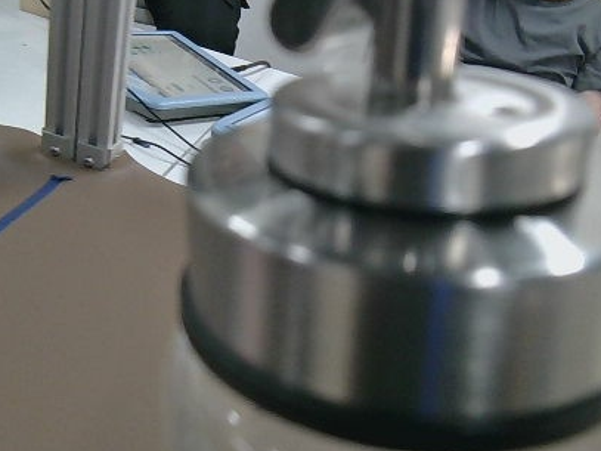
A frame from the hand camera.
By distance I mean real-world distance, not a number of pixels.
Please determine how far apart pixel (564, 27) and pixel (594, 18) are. ~2.9 in.
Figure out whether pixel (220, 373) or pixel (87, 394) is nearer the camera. Pixel (220, 373).
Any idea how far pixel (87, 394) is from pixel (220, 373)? ~5.8 in.
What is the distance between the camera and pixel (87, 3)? ~21.7 in.
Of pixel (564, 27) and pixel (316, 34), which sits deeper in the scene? Pixel (564, 27).
